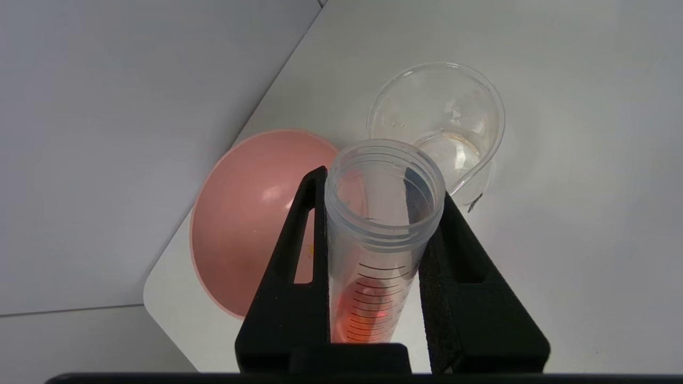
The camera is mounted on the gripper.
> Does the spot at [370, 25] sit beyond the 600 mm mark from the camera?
no
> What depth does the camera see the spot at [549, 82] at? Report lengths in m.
0.292 m
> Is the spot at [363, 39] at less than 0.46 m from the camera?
yes
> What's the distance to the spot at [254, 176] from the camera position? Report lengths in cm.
31.4 cm
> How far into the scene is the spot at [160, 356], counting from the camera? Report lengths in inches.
19.0 in
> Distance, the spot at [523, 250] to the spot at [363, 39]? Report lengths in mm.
257 mm
